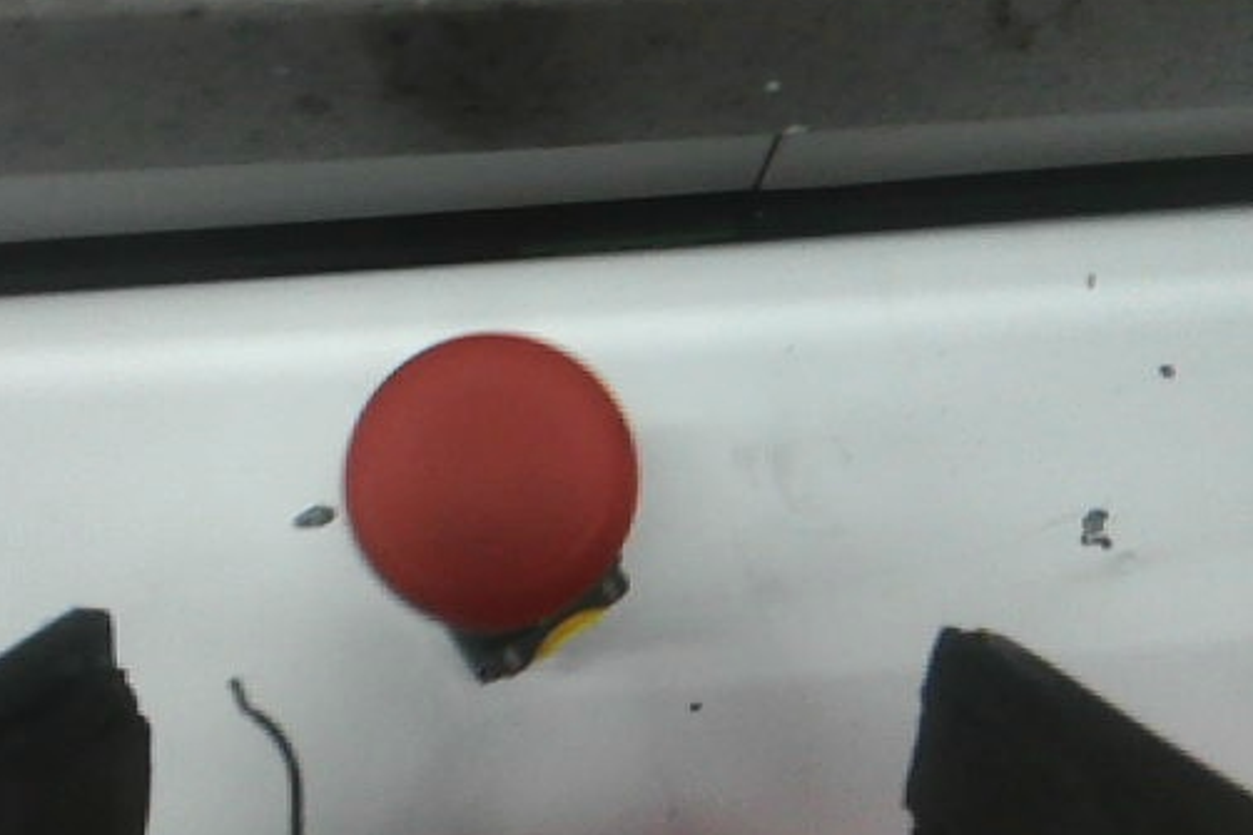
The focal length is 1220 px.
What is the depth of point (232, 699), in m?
0.22
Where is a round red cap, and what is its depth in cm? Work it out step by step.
Location: (489, 469)
Edge pixels: (389, 378), (595, 584)
Span in the image = sqrt((595 - 389)**2 + (584 - 378)**2) = 291 px
Actual span ~ 3.8 cm
Distance from the camera = focal length * actual span / span in the image = 1220 * 3.8 / 291 = 15.9 cm
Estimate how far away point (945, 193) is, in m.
0.25
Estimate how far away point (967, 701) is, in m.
0.10
